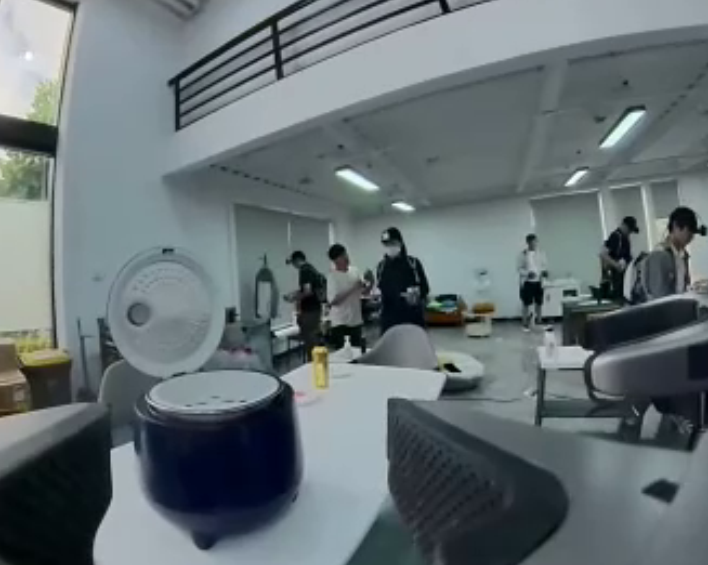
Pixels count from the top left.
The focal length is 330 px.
In the real scene, point x=492, y=115 and point x=156, y=74 are separated by four hundred thirty-eight centimetres, point to point.
In the real scene, point x=306, y=518 and point x=347, y=92 are separated by two hundred eighty-seven centimetres, point to point.
In the real scene, point x=247, y=269 and point x=79, y=310 are separated by two hundred eighty-seven centimetres, point to point.
From where the picture was taken, point x=492, y=115 is about three hundred sixty-five centimetres away.
